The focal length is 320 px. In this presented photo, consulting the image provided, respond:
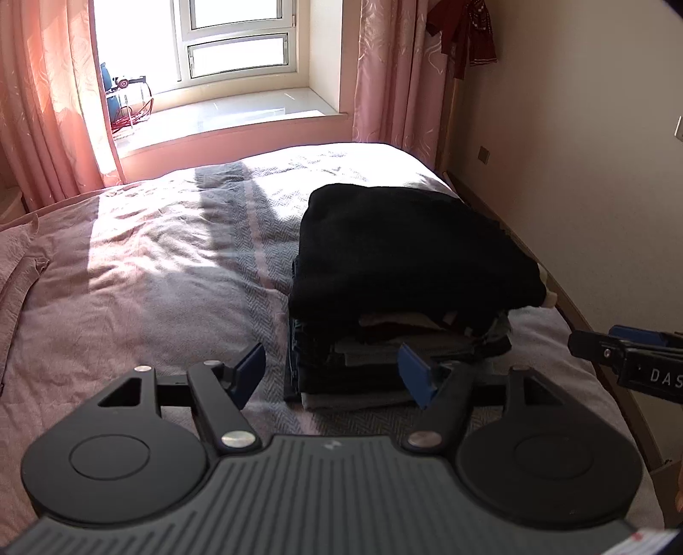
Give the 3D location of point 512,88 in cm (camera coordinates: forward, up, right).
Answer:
(123.7, 94.9, 91.7)

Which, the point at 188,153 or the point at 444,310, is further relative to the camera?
the point at 188,153

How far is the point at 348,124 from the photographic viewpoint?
5.051 ft

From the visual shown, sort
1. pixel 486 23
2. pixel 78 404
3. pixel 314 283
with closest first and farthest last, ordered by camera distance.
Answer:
pixel 314 283 → pixel 78 404 → pixel 486 23

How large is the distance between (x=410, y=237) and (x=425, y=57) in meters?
1.434

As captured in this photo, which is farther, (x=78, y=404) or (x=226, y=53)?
(x=226, y=53)

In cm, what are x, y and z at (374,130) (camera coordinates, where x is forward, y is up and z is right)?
(147.3, 71.7, 20.5)

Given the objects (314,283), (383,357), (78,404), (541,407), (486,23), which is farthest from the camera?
(486,23)

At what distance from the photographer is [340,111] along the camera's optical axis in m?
1.522

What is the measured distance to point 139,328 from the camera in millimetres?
540

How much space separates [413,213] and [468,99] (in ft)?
5.588

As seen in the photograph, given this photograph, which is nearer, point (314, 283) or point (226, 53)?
point (314, 283)

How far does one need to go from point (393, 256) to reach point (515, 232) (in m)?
1.580

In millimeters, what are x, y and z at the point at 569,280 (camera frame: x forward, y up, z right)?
(1242, -32, 1153)

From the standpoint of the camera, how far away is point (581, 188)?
105.5 cm

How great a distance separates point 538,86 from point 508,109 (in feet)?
0.824

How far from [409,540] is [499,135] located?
6.149 feet

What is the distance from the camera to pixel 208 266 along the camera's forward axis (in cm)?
65.8

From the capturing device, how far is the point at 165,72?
1.578 metres

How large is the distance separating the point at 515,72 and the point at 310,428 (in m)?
1.733

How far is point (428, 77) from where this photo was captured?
1.335 meters

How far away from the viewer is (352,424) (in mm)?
426

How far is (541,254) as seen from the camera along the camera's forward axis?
1402 mm
